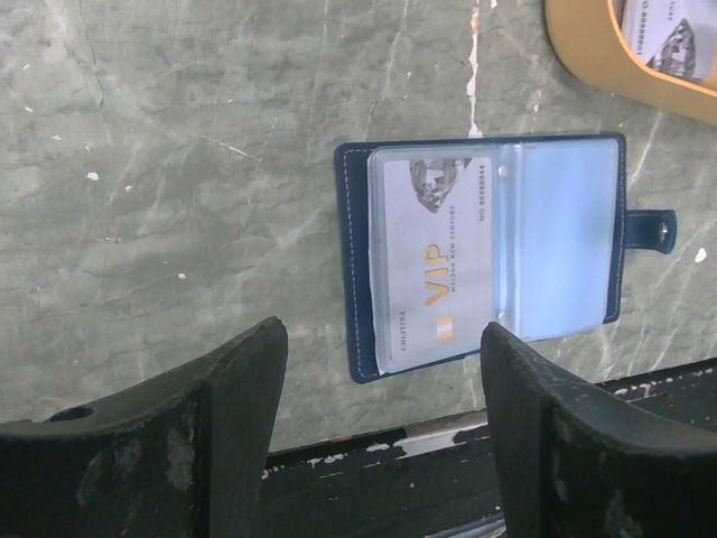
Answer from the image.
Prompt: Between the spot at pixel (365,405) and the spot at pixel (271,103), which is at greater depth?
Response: The spot at pixel (365,405)

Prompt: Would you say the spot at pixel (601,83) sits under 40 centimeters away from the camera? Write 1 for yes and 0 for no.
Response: 1

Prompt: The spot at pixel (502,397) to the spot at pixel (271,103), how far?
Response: 13.6 centimeters

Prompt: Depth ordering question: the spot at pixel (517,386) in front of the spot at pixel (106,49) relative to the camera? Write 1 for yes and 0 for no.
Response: 1

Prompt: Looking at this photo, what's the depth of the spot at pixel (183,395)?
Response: 8.9 centimeters

